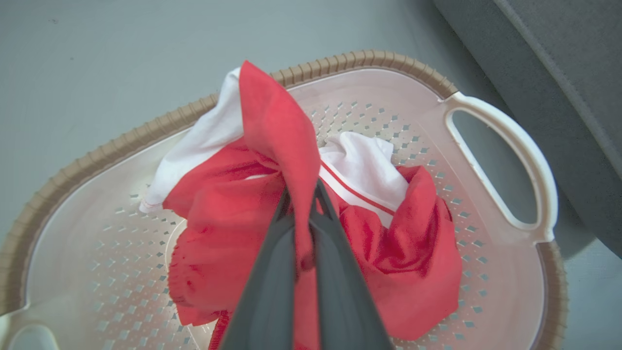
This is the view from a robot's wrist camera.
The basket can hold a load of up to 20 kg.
> what depth is the spot at (415, 309) at
(Unit: cm) Leave out the unit.
15.1
> What's the depth of the spot at (85, 108) in this frame? (Unit: cm) Leave out the unit.
28.6
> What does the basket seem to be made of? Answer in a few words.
Perforated plastic
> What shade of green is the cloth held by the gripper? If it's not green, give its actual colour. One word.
Red
> Please give distance of the basket at pixel (370, 61) from the spot at (415, 309). (Unit: cm) Leave out the unit.
16.9
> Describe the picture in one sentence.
A dark gripper holds up part of some red and white fabric in a pale oval basket with a tan rim, which sits on a grey surface.
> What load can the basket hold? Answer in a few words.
Up to 20 kg
> From where this photo was taken, how far away is the basket at pixel (370, 61)? (Unit: cm) Leave out the unit.
16.5
